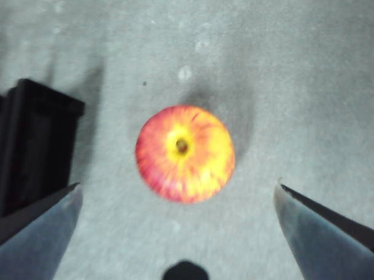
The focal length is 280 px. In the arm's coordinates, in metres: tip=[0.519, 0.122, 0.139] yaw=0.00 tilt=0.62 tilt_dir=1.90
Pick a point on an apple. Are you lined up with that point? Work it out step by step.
Apple: pixel (185, 154)
Where the gripper would land if lowered vertically: (197, 191)
Gap right in the picture: about -0.006 m
Gap up in the picture: about 0.023 m
Picture right, in the arm's axes = (cos(yaw), sin(yaw)) = (cos(0.00), sin(0.00)) = (1.000, 0.000)
Picture up, in the arm's axes = (-sin(yaw), cos(yaw)) = (0.000, 1.000)
Move = gap right * picture right + gap up * picture up = -0.006 * (1.000, 0.000) + 0.023 * (0.000, 1.000) = (-0.006, 0.023) m
Target = tip + move = (0.519, 0.122) + (-0.006, 0.023) = (0.513, 0.145) m
Distance to move = sqrt((-0.006)^2 + 0.023^2) = 0.024 m
Lined up (within 0.02 m)? 0.024 >= 0.02, so no
